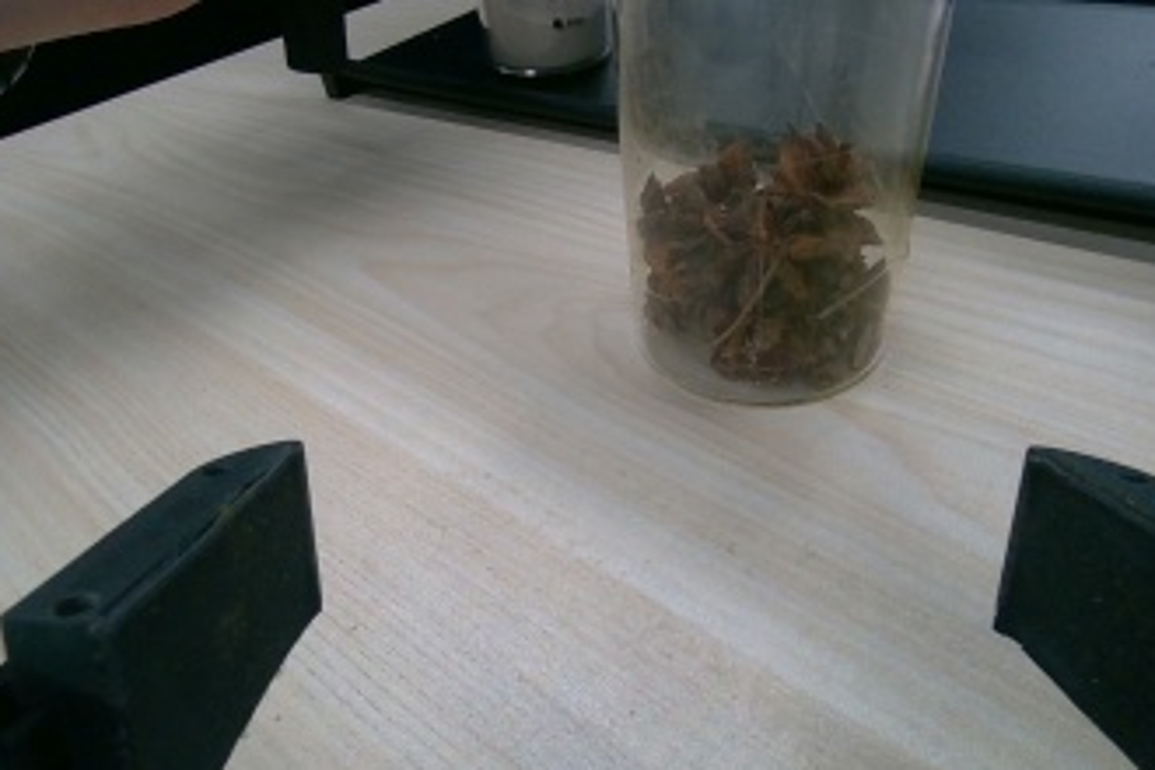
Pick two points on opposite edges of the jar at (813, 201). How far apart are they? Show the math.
Real span ~ 6.2 cm
Edges: (628, 201), (915, 201)
Span in pixels = 915 - 628 = 287 px
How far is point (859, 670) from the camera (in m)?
0.131
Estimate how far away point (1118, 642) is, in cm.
7.9
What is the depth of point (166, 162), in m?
0.338
